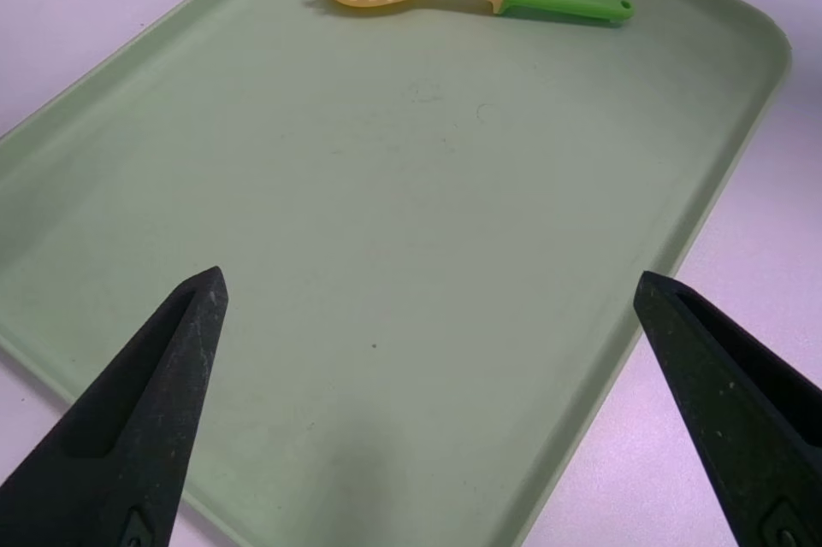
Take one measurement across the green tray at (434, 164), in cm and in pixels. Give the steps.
Physical span ≈ 27.3 cm
Edge pixels: (109, 60), (624, 357)
Apparent span = sqrt((624 - 109)^2 + (357 - 60)^2) = 595 px
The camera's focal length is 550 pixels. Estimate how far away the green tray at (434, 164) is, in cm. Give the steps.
Distance = focal length * physical span / apparent span = 550 * 27.3 / 595 = 25.2 cm
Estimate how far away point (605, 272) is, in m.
0.251
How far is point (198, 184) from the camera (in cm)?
25.1
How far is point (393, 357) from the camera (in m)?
0.228
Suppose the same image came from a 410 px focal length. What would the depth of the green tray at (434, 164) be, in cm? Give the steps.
Distance = focal length * physical span / apparent span = 410 * 27.3 / 595 = 18.8 cm
